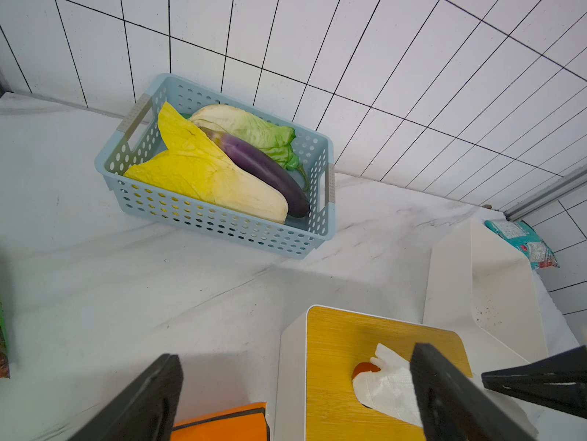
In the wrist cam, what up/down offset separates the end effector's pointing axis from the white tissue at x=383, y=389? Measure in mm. Nudge it 138 mm down.
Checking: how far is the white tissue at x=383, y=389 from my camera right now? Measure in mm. Looks like 222 mm.
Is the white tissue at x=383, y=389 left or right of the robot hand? Right.
